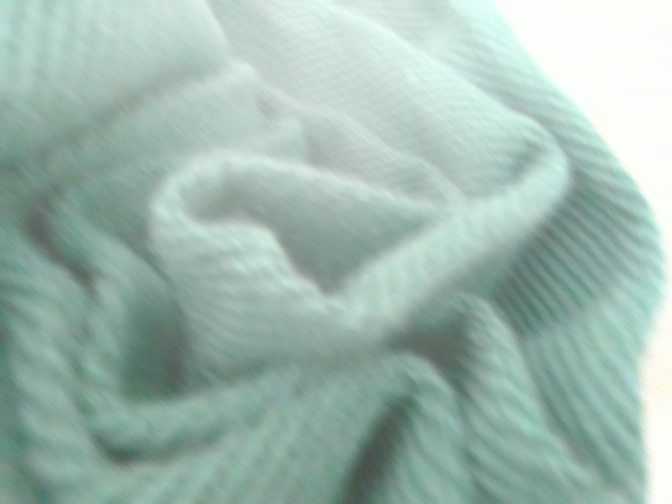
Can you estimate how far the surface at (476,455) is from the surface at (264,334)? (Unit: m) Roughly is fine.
Straight line: 0.04 metres.
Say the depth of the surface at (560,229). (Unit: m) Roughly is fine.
Around 0.08 metres.
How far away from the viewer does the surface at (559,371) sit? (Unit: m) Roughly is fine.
Maybe 0.07 metres.
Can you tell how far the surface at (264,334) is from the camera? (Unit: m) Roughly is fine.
The depth is 0.06 metres.
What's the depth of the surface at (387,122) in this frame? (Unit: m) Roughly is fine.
Roughly 0.09 metres.
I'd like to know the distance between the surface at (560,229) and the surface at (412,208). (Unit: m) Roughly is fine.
Estimated: 0.03 metres.
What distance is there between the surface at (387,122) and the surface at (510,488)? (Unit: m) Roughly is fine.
Best guess: 0.07 metres.
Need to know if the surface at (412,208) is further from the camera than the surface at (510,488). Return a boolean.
True
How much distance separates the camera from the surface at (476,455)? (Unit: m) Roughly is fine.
It's 0.06 metres away.
